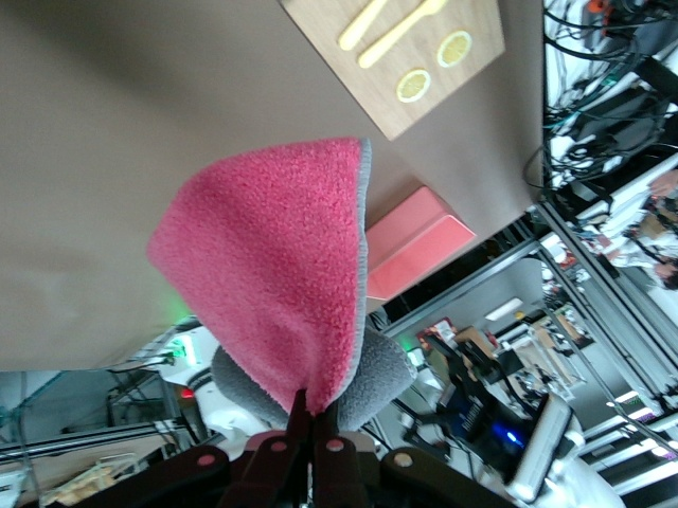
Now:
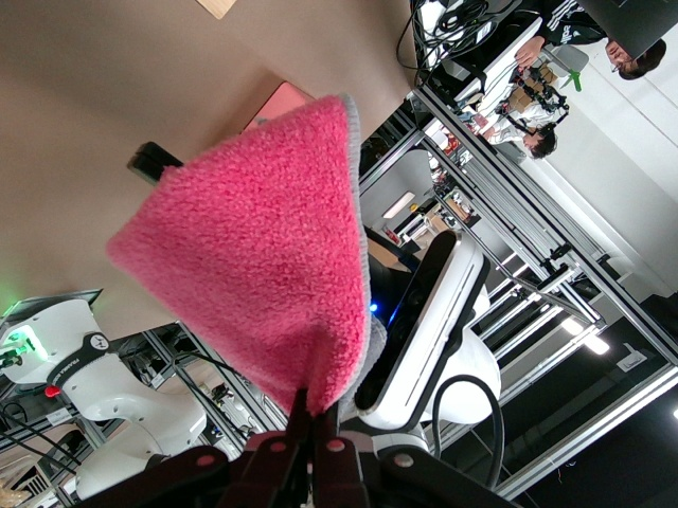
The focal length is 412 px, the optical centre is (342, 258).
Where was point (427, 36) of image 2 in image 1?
[554, 162]
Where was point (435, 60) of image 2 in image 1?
[560, 182]
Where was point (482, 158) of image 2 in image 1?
[599, 279]
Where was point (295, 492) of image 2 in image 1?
on the gripper
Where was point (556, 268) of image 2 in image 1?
[671, 405]
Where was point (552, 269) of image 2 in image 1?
[666, 405]
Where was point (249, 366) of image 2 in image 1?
moved
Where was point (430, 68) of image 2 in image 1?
[554, 188]
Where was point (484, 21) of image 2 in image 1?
[613, 155]
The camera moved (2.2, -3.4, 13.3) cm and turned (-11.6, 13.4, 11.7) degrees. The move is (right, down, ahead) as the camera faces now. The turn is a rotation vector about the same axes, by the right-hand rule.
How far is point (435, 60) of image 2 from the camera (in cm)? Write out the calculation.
In image 1: (560, 182)
Lens distortion: small
Corrected for the turn = (560, 182) rotated by (11.6, -13.4, -11.7) degrees = (432, 69)
Parallax in y = 69 - 60 = 9 px, too small to triangulate
Depth ≈ 118.8 cm
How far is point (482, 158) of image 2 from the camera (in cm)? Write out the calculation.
In image 1: (599, 279)
Lens distortion: small
Corrected for the turn = (599, 279) rotated by (11.6, -13.4, -11.7) degrees = (475, 158)
Parallax in x = 475 - 482 = -7 px, too small to triangulate
Depth ≈ 127.0 cm
